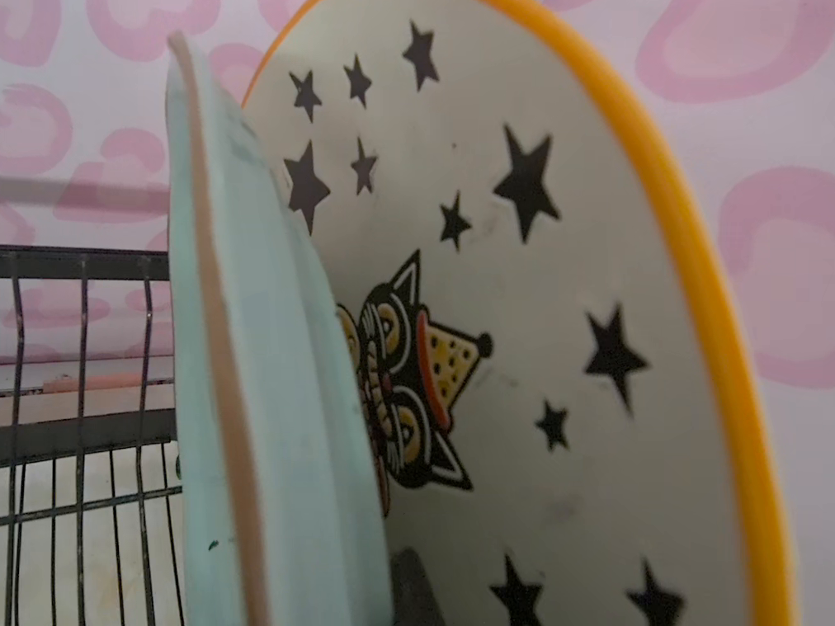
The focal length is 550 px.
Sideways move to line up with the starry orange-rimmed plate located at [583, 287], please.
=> right by 3.7 cm
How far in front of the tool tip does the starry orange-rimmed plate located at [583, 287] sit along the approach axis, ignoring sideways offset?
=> about 1.1 cm
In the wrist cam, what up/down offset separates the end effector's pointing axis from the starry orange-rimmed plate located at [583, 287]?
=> up by 4.8 cm
